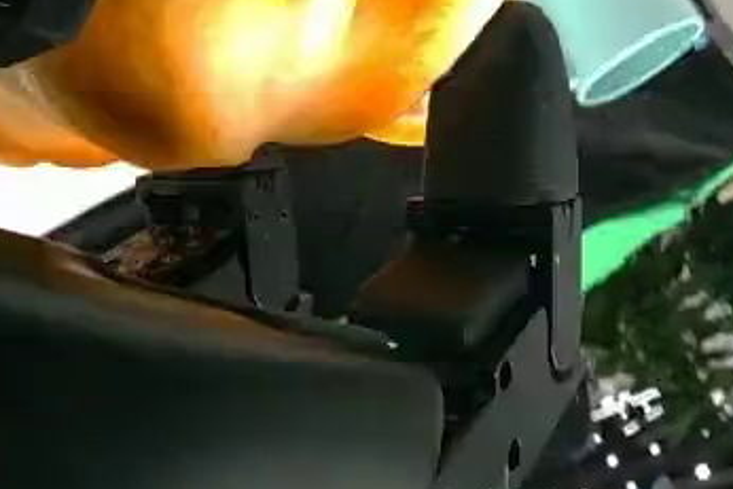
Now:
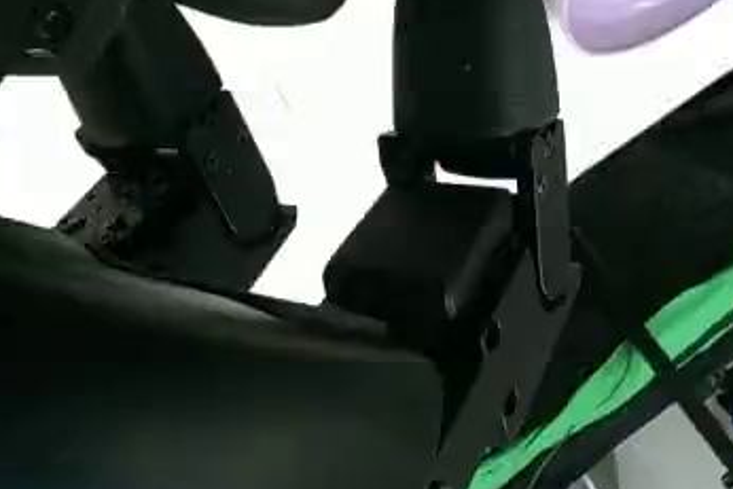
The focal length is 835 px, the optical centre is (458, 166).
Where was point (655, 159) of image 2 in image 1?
[357, 162]
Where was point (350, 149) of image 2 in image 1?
out of view
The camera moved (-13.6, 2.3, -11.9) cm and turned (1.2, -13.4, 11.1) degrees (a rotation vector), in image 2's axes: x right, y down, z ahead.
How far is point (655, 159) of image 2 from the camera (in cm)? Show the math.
Match in image 1: (357, 162)
Lens distortion: small
With the camera's turn undone = (357, 162) rotated by (-1.2, 13.4, -11.1) degrees = (555, 180)
Disparity in x = 555 - 655 = -100 px
Pixels from centre = 555 - 458 = 97 px
Depth = (focal length * move right - pixels from centre * move ahead) / disparity = (835 * (-13.6) - 97 * (-11.9)) / (-100) = (-11356 - (-1154.3)) / (-100) = -10201.7 / (-100) = 102.0 cm
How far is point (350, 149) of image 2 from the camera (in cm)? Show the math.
Match in image 1: out of view, so can't triangulate
Depth ~ 38.9 cm
